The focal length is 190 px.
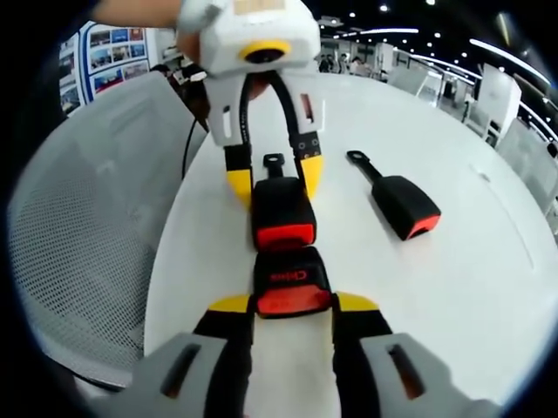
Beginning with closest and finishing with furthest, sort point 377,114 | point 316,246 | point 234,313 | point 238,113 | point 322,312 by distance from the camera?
point 234,313 → point 322,312 → point 238,113 → point 316,246 → point 377,114

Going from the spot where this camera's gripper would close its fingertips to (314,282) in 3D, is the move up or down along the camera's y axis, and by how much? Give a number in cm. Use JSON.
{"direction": "up", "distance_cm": 1.9}

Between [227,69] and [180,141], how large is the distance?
233 millimetres

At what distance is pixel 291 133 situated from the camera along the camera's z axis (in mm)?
146

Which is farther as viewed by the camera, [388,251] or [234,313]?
[388,251]

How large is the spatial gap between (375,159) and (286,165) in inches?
5.26

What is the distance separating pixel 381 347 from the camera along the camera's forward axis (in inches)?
1.90

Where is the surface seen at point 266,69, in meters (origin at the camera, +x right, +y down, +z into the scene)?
(-0.014, -0.109, 0.107)

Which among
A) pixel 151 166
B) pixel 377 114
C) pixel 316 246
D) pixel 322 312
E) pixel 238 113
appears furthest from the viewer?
pixel 377 114

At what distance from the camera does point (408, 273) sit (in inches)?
5.13

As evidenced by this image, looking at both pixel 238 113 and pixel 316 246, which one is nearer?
pixel 238 113

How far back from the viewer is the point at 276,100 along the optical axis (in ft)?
1.56

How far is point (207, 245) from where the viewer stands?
6.34 inches

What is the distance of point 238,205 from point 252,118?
272 mm

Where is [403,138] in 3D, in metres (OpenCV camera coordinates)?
(0.243, -0.155, 0.302)

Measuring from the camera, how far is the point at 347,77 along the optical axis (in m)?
0.97

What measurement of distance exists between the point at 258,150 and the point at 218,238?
160 mm

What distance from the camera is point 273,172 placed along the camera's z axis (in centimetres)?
21.7

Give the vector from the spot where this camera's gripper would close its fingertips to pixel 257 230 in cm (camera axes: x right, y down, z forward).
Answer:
(-2.4, -5.0, 0.7)

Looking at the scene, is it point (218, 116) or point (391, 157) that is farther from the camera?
point (391, 157)

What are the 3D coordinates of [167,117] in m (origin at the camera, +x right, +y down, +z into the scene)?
(-0.209, -0.173, 0.247)

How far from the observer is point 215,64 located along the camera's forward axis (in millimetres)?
82

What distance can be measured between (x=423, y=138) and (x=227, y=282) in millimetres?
477

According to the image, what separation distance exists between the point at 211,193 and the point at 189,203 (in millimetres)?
29

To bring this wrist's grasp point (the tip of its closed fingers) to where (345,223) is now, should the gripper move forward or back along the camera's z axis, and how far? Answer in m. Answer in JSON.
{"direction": "forward", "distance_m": 0.045}

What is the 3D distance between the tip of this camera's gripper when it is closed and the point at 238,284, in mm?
43

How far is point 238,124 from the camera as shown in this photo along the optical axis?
0.434ft
